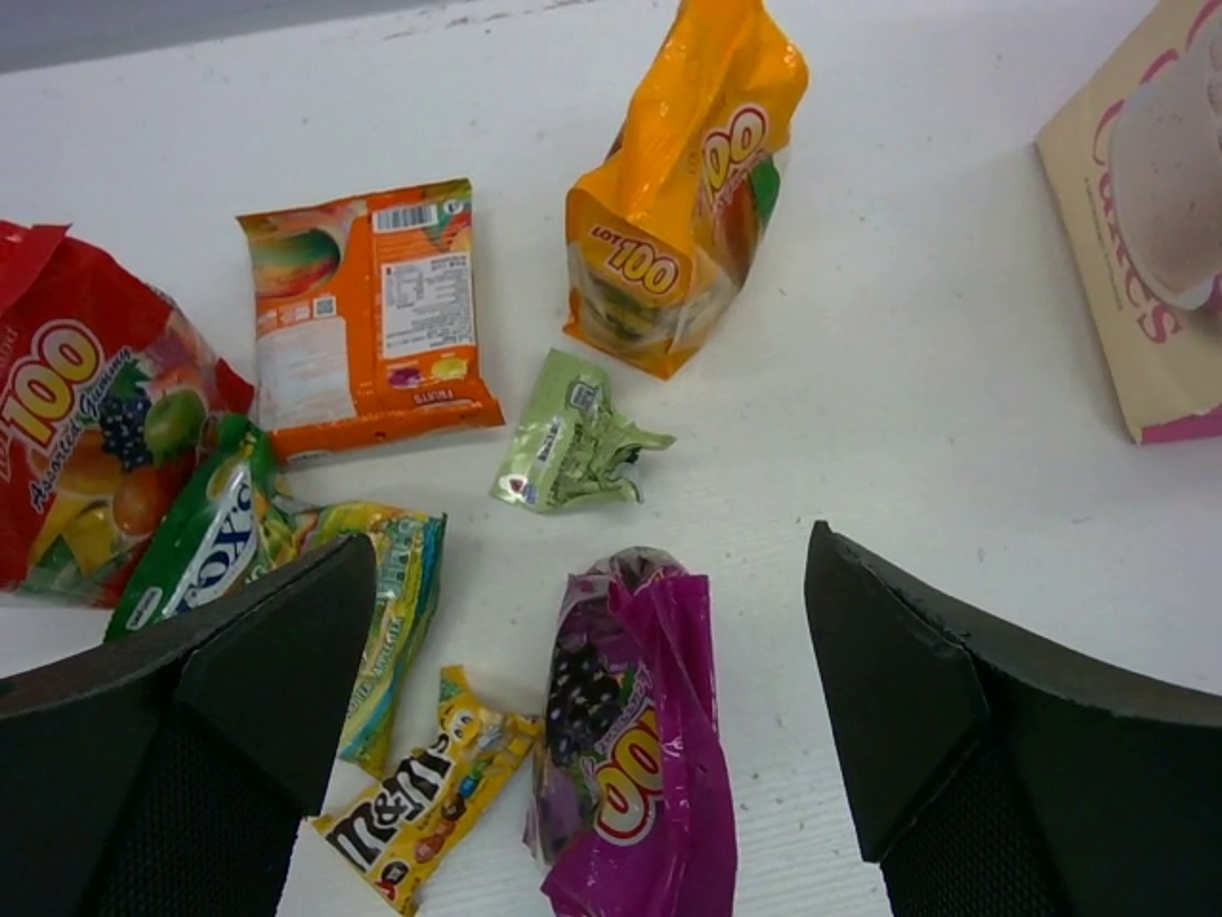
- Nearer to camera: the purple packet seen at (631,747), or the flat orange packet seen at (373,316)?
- The purple packet.
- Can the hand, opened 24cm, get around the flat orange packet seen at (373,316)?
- Yes.
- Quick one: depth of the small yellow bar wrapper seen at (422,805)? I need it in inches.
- 13.2in.
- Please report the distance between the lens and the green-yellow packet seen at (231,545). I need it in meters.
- 0.368m.
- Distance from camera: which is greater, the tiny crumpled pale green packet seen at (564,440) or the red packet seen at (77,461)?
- The tiny crumpled pale green packet.
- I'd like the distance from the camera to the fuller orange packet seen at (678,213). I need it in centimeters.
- 29.7cm.
